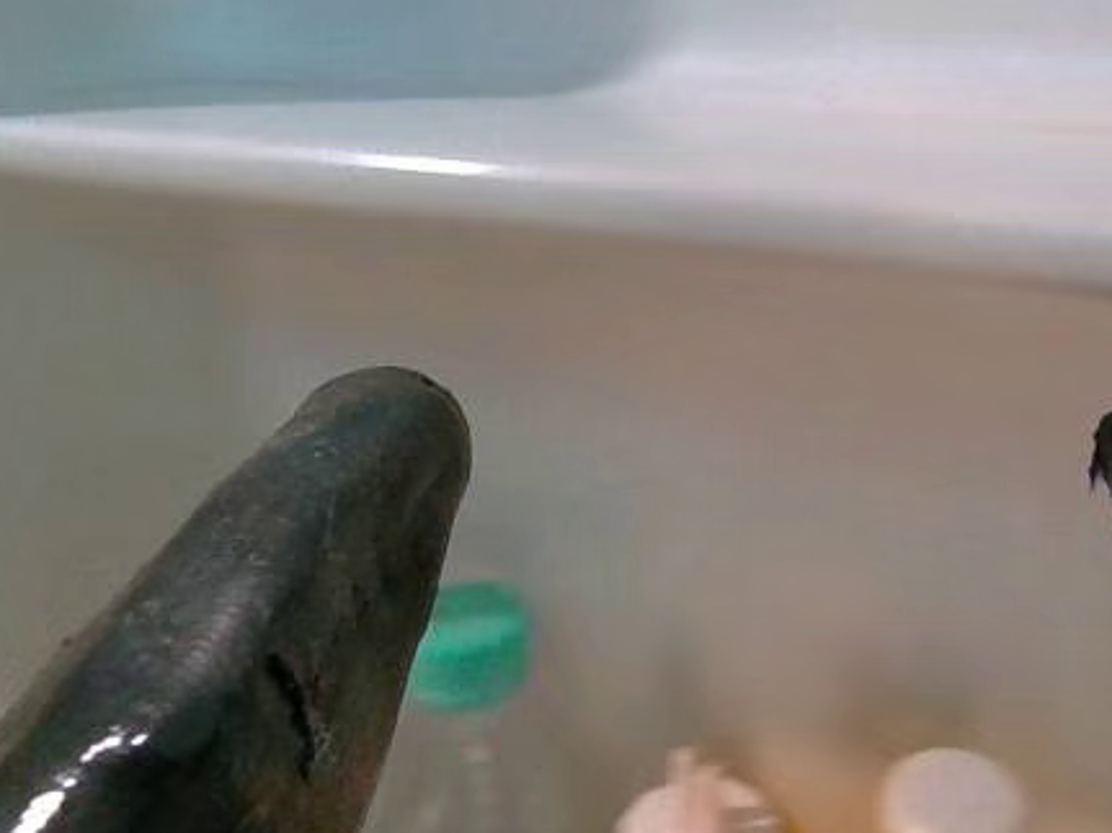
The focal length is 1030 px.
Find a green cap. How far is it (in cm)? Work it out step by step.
Location: (476, 646)
Opposite edges: (470, 584), (470, 710)
Span in pixels = 710 - 584 = 126 px
Physical span ≈ 2.6 cm
Depth = focal length * physical span / span in pixels = 1030 * 2.6 / 126 = 21.3 cm
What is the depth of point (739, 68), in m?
0.172
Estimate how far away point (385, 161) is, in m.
0.135
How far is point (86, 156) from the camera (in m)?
0.156
